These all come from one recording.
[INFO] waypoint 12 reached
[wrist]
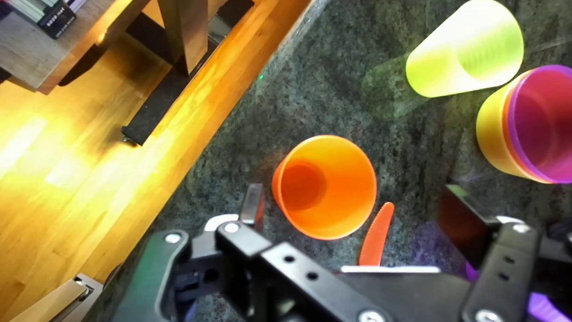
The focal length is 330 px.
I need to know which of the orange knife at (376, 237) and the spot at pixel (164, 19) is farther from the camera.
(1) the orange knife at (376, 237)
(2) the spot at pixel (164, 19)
(2) the spot at pixel (164, 19)
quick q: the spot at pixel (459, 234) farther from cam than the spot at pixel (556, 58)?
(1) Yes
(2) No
(2) No
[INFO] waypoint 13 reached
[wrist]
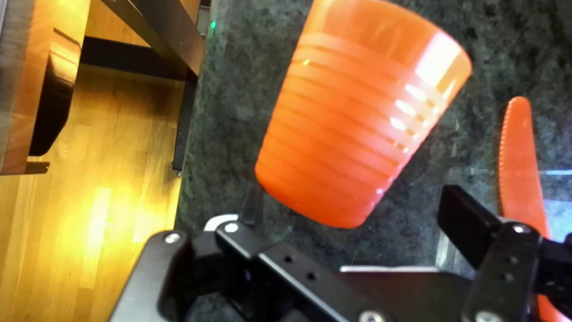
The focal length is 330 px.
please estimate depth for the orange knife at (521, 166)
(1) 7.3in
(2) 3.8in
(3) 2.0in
(1) 7.3in
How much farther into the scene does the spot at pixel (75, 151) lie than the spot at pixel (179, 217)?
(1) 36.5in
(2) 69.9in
(1) 36.5in
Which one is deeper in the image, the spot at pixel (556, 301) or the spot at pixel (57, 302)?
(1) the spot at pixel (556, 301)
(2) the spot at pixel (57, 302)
(2) the spot at pixel (57, 302)
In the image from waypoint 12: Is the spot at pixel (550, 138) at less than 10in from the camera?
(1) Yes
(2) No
(2) No
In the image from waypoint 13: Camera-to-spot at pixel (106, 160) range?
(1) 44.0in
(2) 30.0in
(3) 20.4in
(1) 44.0in
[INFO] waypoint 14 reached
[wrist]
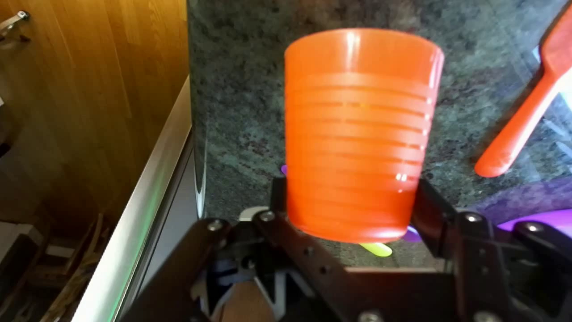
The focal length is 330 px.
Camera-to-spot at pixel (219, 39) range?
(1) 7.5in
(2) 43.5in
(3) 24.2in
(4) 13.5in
(1) 7.5in
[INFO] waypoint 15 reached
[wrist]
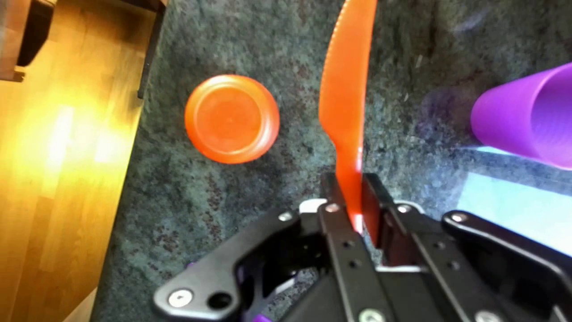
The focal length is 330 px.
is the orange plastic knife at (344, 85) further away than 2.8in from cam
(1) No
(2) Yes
(2) Yes
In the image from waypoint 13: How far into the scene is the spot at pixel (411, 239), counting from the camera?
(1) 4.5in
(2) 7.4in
(2) 7.4in
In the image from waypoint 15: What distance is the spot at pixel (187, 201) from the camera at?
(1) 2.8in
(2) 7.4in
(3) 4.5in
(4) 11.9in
(4) 11.9in
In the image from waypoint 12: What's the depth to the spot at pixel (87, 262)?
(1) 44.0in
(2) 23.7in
(1) 44.0in
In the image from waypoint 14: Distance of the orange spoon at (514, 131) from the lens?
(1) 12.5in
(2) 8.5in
(2) 8.5in
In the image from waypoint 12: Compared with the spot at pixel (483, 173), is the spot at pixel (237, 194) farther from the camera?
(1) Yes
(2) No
(2) No
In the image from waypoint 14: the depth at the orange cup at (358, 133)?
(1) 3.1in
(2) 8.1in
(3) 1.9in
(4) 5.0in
(4) 5.0in
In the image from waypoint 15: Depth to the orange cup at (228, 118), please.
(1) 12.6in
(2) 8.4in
(2) 8.4in
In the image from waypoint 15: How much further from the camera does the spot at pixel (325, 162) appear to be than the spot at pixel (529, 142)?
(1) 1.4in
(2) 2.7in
(2) 2.7in
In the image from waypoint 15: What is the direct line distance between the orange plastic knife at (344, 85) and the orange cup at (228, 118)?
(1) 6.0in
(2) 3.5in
(2) 3.5in
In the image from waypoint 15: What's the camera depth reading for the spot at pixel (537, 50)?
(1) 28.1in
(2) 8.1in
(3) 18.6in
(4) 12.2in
(4) 12.2in
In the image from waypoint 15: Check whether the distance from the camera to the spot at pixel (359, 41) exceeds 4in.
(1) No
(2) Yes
(2) Yes
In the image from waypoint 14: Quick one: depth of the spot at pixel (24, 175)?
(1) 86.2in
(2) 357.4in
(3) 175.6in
(1) 86.2in
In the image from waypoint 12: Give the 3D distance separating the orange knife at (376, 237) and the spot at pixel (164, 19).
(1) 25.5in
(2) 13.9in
(1) 25.5in
